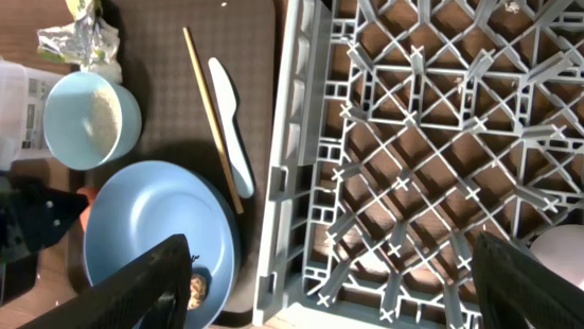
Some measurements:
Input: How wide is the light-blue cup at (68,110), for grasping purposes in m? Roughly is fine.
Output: 0.12 m
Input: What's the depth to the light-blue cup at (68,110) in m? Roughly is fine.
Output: 0.45 m
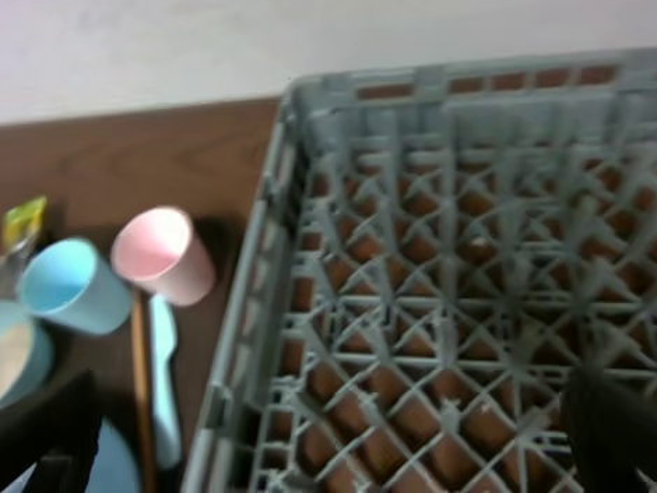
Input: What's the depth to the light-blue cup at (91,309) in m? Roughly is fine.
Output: 0.42 m
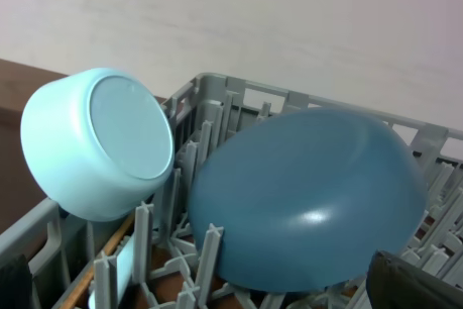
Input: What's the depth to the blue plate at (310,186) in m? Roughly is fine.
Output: 0.22 m
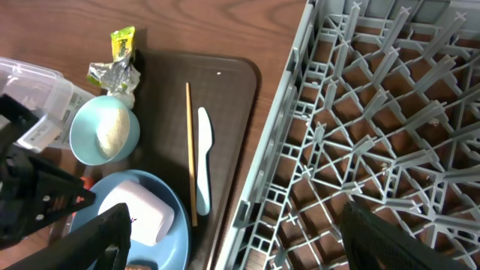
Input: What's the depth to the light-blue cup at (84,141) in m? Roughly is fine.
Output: 0.43 m
